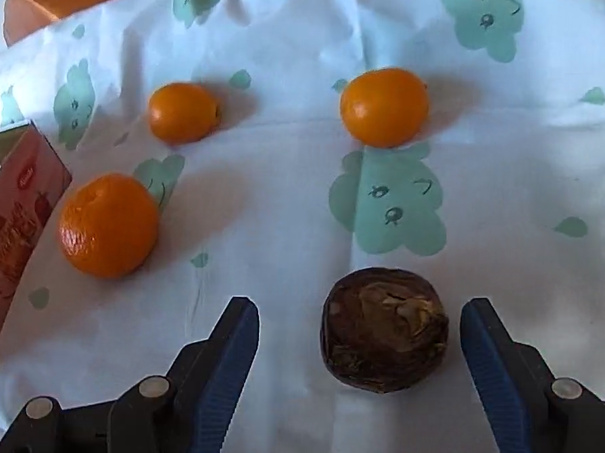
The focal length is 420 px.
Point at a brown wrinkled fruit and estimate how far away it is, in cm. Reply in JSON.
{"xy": [384, 319], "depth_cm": 11.0}
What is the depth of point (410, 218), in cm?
15.7
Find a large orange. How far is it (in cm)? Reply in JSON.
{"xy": [109, 219], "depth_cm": 14.3}
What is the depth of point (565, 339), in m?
0.116
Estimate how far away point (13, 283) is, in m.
0.160
